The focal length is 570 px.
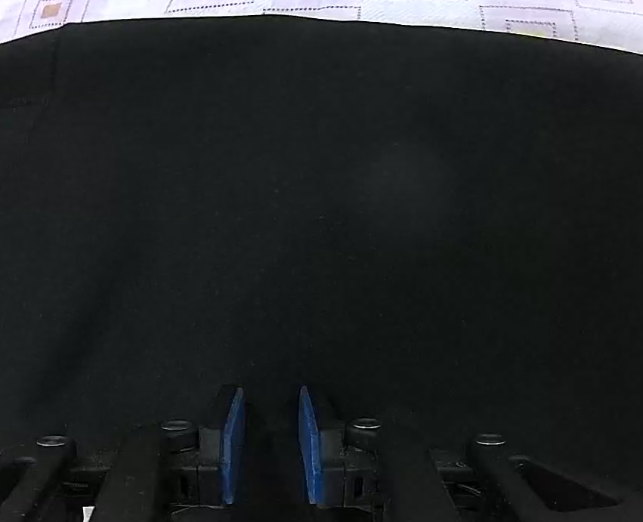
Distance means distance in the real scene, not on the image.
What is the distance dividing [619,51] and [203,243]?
15.9 cm

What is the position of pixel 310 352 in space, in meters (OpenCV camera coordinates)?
(-0.003, 0.024, 0.146)

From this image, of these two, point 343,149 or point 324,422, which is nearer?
point 324,422

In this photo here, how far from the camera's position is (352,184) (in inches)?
6.19

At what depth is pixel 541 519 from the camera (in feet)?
0.220

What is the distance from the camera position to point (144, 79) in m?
0.174

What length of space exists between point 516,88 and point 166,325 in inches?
5.05

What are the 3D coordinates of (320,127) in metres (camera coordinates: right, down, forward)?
(0.000, -0.040, 0.164)

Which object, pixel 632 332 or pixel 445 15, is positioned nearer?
pixel 632 332

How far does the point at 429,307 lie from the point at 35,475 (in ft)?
0.344

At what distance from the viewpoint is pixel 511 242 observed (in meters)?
0.148

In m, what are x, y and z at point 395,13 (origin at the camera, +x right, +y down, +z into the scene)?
(0.028, -0.090, 0.189)

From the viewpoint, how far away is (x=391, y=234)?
15.2 centimetres

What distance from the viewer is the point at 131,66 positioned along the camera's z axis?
17.5 cm

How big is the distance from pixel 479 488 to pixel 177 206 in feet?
0.378

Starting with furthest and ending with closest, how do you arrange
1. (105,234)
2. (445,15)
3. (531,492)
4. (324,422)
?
(445,15) → (105,234) → (324,422) → (531,492)

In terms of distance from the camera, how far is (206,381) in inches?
5.74

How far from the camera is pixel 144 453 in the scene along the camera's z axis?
8.5cm

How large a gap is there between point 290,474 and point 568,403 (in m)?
0.075

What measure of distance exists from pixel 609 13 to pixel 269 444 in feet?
0.642

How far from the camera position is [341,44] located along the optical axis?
0.569 ft

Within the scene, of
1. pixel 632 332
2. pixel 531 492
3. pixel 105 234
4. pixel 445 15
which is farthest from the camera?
pixel 445 15
